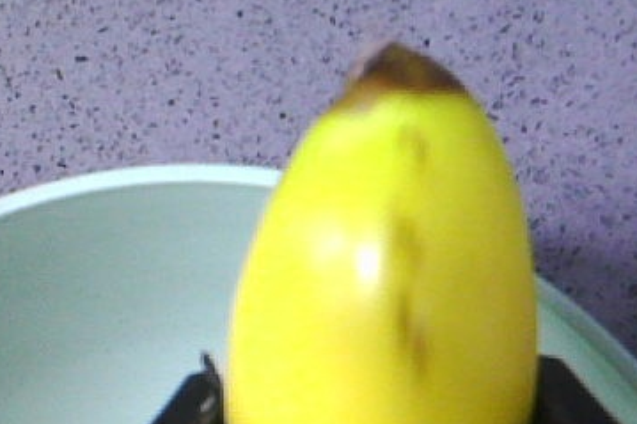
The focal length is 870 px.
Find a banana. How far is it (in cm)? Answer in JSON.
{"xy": [378, 382], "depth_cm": 8.6}
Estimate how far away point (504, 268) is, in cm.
9.3
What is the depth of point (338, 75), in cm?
26.4
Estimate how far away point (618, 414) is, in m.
0.139
